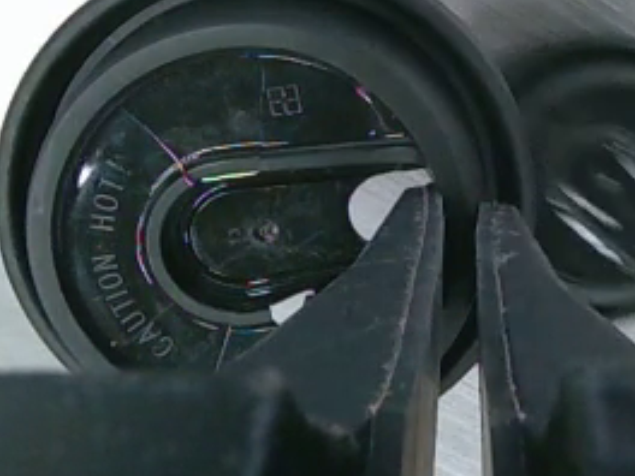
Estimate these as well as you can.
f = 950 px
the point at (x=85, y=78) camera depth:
15 cm
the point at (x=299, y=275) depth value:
15 cm
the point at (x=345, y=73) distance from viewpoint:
14 cm
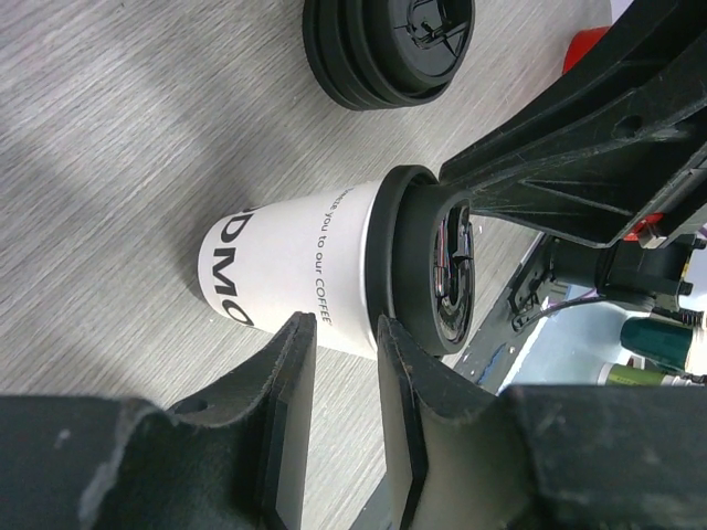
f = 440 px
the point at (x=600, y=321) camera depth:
75 cm
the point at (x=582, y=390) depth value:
3 cm
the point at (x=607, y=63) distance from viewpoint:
17 cm
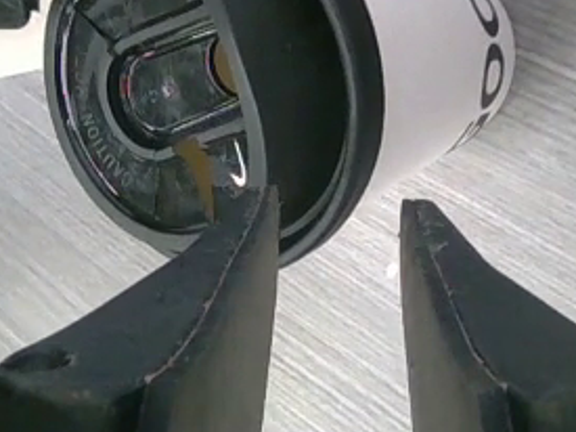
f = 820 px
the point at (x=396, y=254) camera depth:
30 cm
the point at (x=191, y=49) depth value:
17 cm
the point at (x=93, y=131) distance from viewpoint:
19 cm
